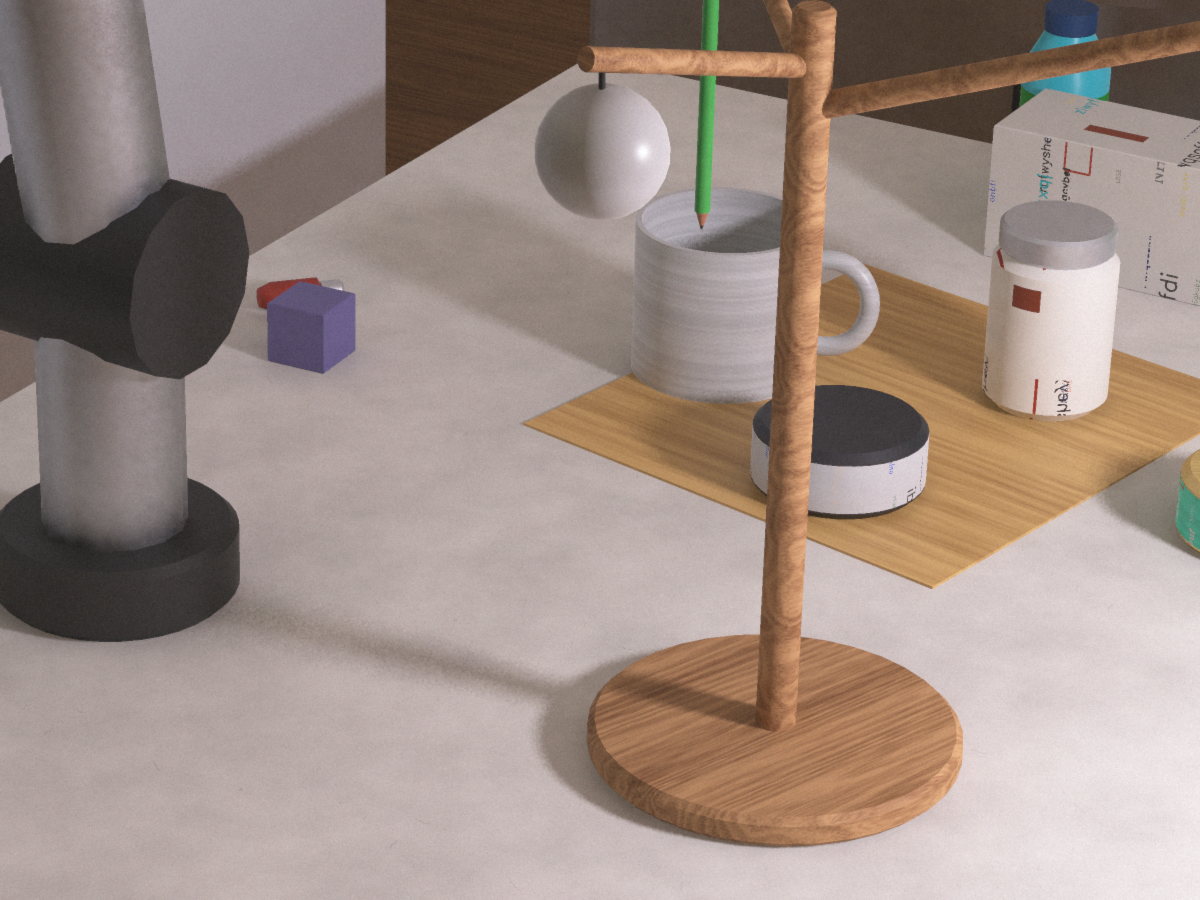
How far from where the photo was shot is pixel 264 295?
195.6 centimetres

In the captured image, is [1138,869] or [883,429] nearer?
[1138,869]

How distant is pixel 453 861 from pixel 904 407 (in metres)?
0.417

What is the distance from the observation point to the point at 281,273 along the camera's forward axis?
6.597 ft

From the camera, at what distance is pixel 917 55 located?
10.867 feet

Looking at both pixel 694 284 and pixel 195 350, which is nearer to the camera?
pixel 195 350

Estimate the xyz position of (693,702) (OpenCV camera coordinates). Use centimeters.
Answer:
(4.0, 10.7, 157.3)

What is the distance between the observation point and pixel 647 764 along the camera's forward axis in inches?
60.05

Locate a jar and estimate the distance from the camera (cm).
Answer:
(1051, 310), 183.1 cm

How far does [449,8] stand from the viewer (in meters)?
4.965

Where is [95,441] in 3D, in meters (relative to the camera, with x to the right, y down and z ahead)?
(-0.220, -0.004, 1.613)

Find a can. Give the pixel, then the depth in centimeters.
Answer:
[855, 452], 174.5 centimeters

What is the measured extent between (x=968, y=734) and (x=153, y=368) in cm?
38.2

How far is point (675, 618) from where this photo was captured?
166.9cm

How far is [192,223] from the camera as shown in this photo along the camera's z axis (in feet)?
5.183

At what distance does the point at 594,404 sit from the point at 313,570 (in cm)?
22.5

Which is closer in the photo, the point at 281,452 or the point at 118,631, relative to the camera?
the point at 118,631

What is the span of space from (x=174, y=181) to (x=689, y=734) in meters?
0.324

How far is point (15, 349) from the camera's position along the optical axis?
213.3 centimetres
